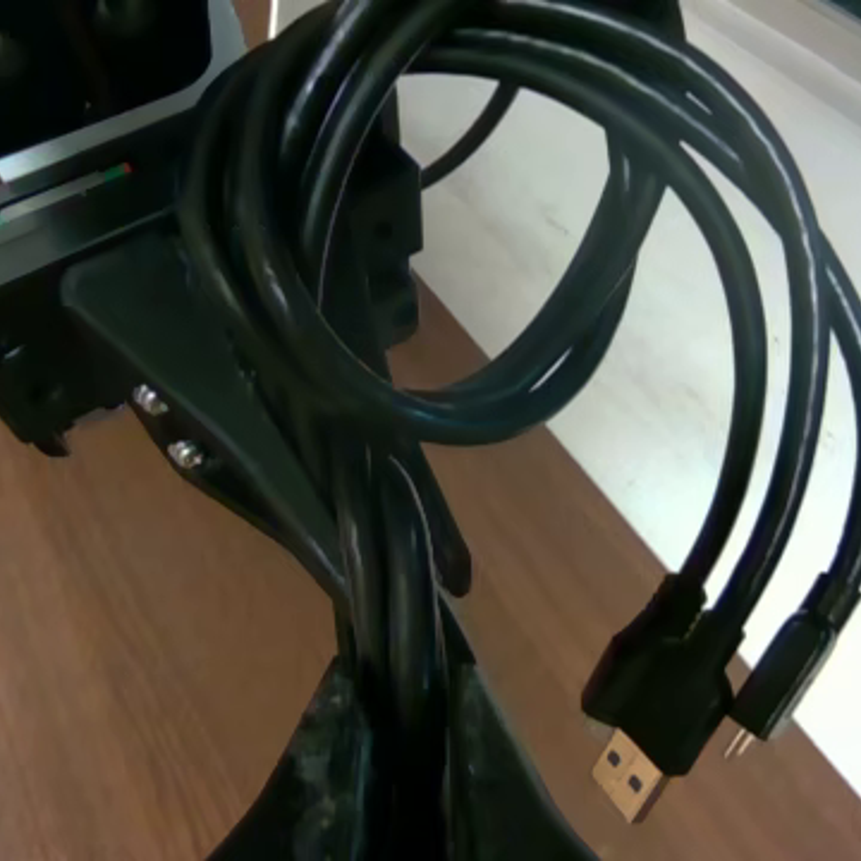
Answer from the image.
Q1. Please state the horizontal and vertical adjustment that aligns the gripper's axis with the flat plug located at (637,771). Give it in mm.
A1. In gripper coordinates, pointing the fingers straight at the flat plug located at (637,771) calls for a shift of 40 millimeters to the right and 49 millimeters down.

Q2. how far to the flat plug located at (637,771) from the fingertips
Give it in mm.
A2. My estimate: 73 millimeters.

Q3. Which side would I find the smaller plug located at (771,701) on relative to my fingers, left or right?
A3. Right, that's it.

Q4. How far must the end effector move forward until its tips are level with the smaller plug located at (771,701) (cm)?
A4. The smaller plug located at (771,701) is 2.9 centimeters ahead.

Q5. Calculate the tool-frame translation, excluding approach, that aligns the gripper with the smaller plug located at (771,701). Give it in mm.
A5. To line the gripper up with the smaller plug located at (771,701) in its own frame, it should move 59 millimeters to the right and 26 millimeters down.

